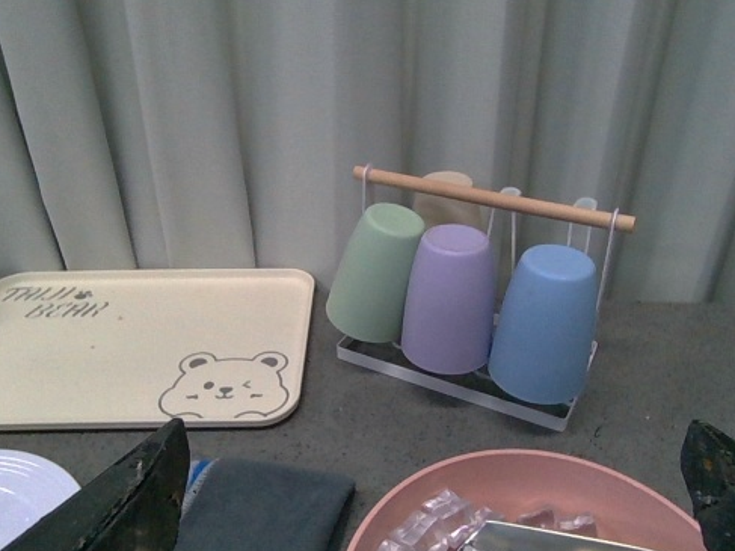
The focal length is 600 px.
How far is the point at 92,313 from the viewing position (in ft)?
2.211

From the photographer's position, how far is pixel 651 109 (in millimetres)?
654

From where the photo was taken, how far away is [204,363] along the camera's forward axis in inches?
23.21

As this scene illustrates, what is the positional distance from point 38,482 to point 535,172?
57.2 centimetres

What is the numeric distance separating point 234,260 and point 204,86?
8.42 inches

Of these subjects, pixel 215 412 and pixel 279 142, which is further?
pixel 279 142

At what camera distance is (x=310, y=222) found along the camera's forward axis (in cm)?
69.5

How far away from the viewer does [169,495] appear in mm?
90

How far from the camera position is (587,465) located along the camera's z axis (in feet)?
1.111

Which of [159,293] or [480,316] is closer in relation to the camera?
[480,316]

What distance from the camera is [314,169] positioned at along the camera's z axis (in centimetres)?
65.8

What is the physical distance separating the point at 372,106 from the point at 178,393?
0.341 meters

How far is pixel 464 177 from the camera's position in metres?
0.612

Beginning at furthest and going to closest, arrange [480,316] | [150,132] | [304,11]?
[150,132] → [304,11] → [480,316]

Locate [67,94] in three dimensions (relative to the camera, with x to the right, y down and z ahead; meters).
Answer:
(-0.301, -0.181, 0.609)

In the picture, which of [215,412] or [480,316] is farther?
[215,412]

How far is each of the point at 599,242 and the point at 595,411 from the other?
150 mm

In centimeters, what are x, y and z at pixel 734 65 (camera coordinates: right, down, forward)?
(36.1, -20.7, 59.2)

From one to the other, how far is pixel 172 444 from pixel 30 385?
1.832 feet

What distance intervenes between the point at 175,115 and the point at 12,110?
0.586 feet

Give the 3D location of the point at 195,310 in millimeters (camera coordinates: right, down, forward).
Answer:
(-194, 40, 679)

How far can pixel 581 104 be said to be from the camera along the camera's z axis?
63.2 cm

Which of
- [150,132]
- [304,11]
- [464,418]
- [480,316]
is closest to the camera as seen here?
[480,316]
